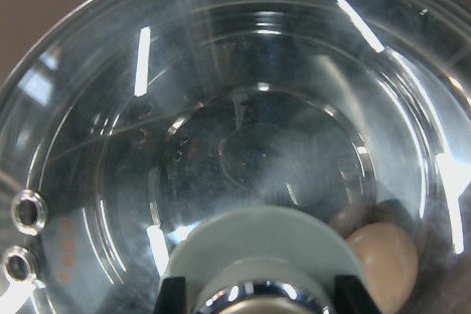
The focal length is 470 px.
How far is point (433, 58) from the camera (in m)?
0.17
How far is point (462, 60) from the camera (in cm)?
16.6
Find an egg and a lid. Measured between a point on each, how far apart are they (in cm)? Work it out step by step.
Egg: pixel (383, 250), depth: about 22.3 cm
Lid: pixel (209, 122), depth: about 22.5 cm
Difference in the image plane: about 10.4 cm
Depth difference = 22.5 - 22.3 = 0.2 cm
Distance = sqrt(difference in the image plane^2 + depth difference^2) = sqrt(10.4^2 + 0.2^2) = 10.4 cm
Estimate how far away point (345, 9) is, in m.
0.17
